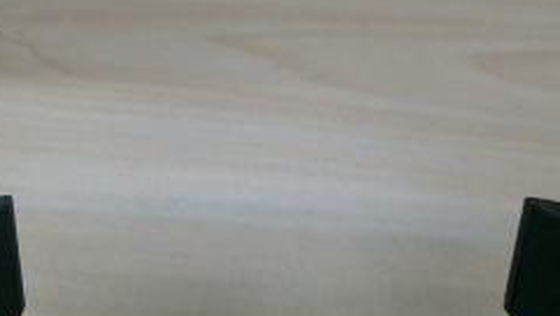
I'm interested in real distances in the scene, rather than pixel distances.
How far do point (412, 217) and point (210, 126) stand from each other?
0.094 metres

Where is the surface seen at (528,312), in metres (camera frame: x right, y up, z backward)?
(0.043, -0.027, -0.094)

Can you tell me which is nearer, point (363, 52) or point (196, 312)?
point (196, 312)

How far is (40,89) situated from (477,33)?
214mm

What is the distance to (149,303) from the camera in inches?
7.26

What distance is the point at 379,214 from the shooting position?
0.209 m

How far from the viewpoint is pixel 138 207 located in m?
0.203

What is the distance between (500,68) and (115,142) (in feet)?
0.597

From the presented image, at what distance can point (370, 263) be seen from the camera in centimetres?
19.8

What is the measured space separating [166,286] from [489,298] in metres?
0.120

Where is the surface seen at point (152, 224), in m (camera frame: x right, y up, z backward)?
(-0.052, -0.027, -0.200)

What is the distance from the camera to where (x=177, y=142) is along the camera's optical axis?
22.1 centimetres

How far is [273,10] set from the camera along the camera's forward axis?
26.4 cm

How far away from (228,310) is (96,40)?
0.501 feet

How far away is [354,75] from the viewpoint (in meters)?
0.245

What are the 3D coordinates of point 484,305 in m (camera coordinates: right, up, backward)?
(0.074, -0.054, -0.193)

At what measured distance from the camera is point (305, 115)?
0.233m

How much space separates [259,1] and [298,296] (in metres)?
0.156

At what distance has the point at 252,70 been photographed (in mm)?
245
